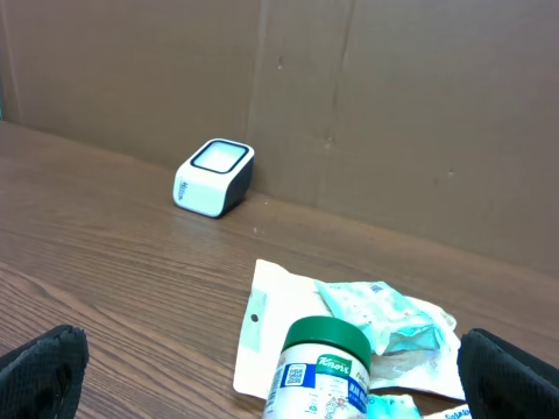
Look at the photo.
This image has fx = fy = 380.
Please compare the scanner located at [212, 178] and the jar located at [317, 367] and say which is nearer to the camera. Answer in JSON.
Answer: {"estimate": "jar"}
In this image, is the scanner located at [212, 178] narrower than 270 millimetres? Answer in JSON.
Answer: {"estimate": true}
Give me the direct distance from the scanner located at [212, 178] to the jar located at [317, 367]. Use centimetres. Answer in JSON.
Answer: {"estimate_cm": 36.7}
